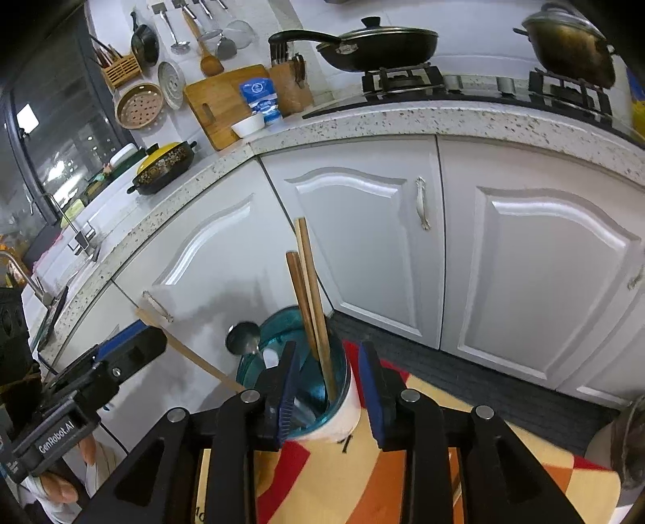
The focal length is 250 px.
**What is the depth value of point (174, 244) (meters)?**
Looks like 0.472 meters.

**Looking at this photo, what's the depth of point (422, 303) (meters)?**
Maybe 0.620 meters.

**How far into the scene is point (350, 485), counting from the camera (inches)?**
Maybe 8.6 inches.

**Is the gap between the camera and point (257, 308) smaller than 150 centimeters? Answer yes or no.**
Yes

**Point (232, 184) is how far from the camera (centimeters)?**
Somewhere near 53.9 centimeters.

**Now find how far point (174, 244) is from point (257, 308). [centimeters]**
Approximately 31.7 centimeters.

